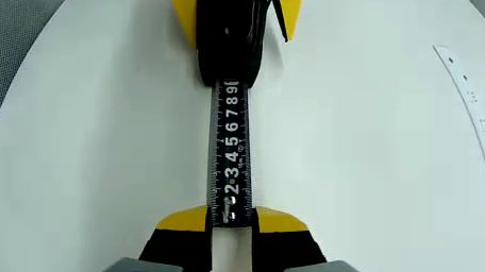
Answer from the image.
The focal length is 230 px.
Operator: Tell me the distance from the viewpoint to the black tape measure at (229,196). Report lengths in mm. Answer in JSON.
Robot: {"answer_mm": 118}
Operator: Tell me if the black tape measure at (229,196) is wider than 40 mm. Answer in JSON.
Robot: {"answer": false}
